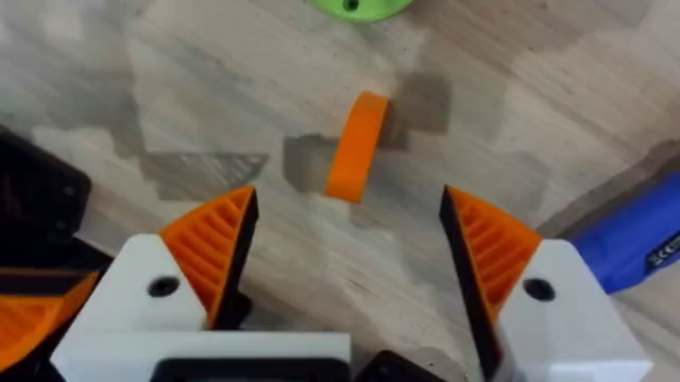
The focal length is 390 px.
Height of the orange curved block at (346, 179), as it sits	91 millimeters.
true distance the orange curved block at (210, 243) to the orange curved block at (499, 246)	84 millimeters.
